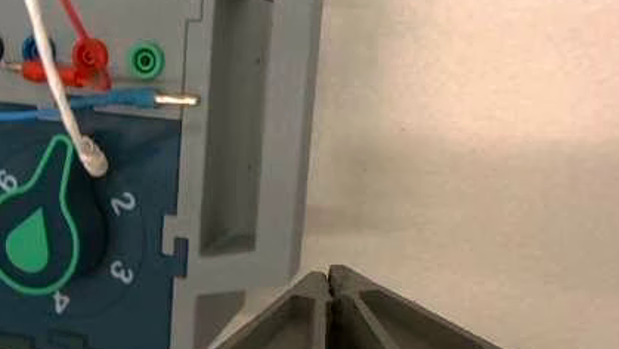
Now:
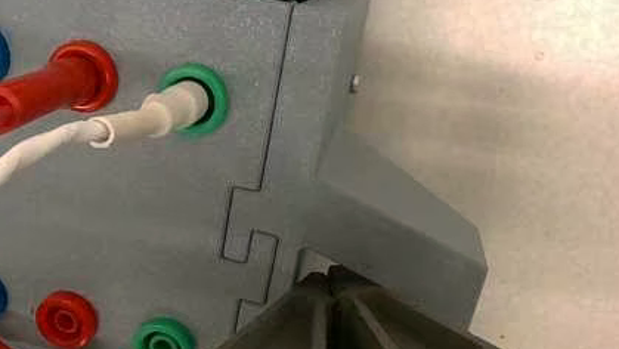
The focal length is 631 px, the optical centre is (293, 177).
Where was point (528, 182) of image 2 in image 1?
[396, 17]
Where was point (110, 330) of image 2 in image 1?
[115, 57]
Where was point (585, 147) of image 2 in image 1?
out of view
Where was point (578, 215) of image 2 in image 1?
[434, 34]
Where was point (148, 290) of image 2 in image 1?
[135, 27]
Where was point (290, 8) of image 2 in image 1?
out of view
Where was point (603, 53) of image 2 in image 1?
out of view
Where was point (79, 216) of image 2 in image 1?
out of view
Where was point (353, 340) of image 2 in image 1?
on the gripper
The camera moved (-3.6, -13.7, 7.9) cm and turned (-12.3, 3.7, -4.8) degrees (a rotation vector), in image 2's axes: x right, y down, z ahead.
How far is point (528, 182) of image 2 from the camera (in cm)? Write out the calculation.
Same point in image 1: (396, 17)
Lens distortion: small
With the camera's turn undone = (396, 17) rotated by (12.3, -3.7, 4.8) degrees = (381, -127)
Disparity in y = -127 − 182 = -309 px
Pixels from centre = -127 − 177 = -304 px
Depth = (focal length × move down − pixels from centre × move ahead) / disparity = (631 × (-13.7) − (-304) × 7.9) / (-309) = (-8644.7 − (-2401.6)) / (-309) = -6243.1 / (-309) = 20.2 cm
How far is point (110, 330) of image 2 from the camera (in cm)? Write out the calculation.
Same point in image 1: (115, 57)
Lens distortion: small
With the camera's turn undone = (115, 57) rotated by (12.3, -3.7, 4.8) degrees = (73, -114)
Disparity in y = -114 − 330 = -444 px
Pixels from centre = -114 − 177 = -291 px
Depth = (focal length × move down − pixels from centre × move ahead) / disparity = (631 × (-13.7) − (-291) × 7.9) / (-444) = (-8644.7 − (-2298.9)) / (-444) = -6345.8 / (-444) = 14.3 cm
